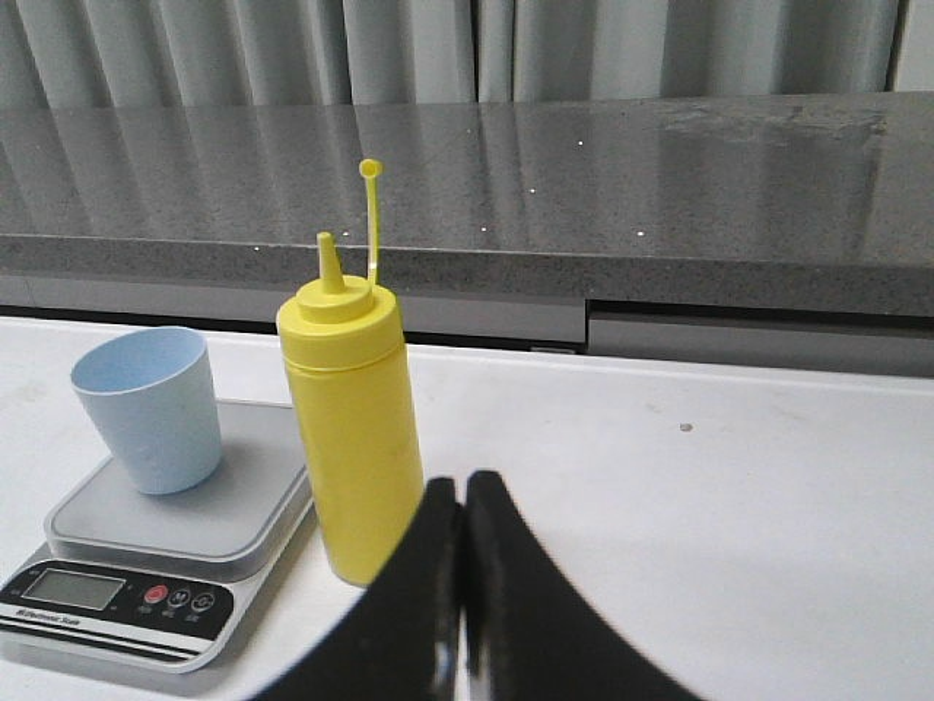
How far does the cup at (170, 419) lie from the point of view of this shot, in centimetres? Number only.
40.8
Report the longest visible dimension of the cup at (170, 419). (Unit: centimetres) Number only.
10.1
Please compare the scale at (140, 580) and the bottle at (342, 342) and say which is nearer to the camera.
bottle
